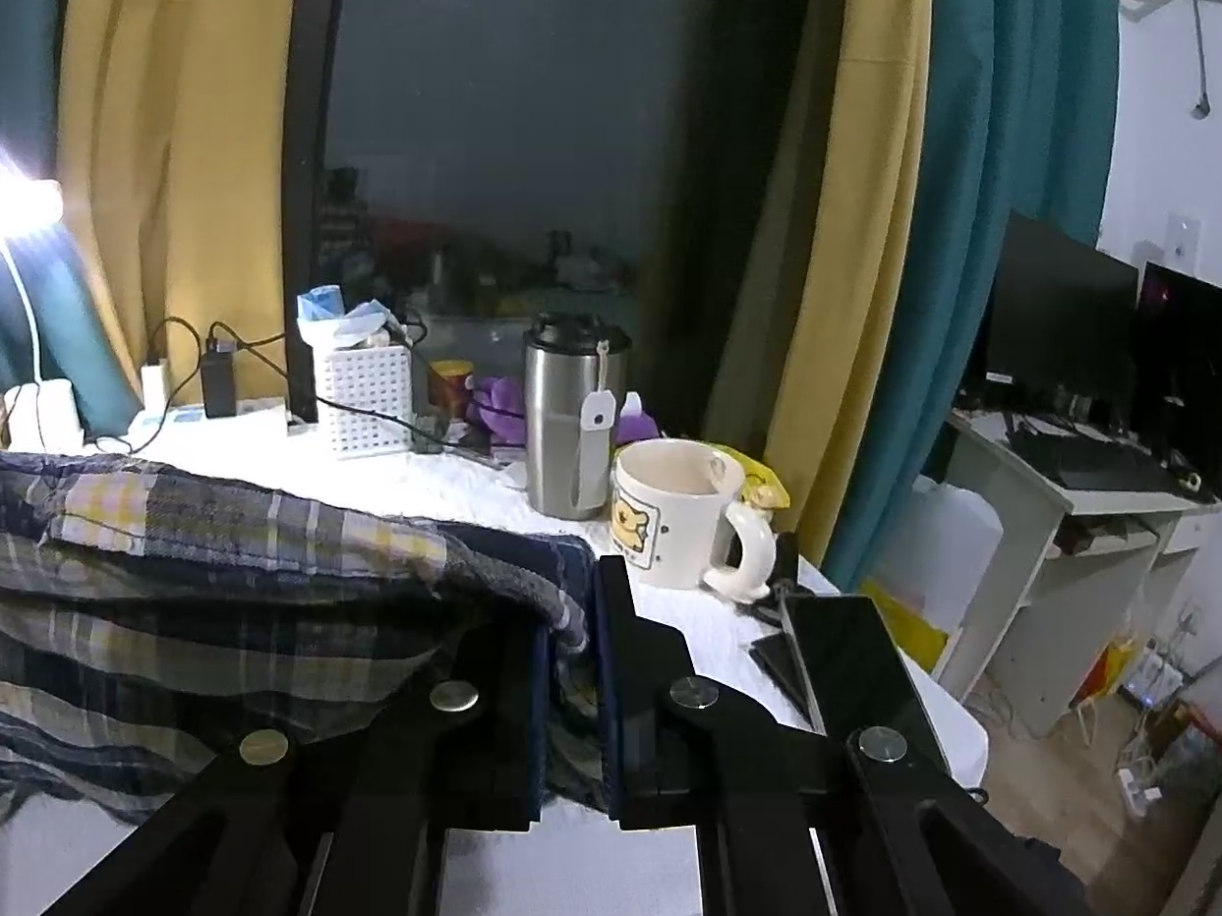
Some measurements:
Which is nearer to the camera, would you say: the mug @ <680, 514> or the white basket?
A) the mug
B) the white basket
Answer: A)
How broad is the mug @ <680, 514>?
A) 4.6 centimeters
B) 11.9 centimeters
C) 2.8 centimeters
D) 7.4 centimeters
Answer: B)
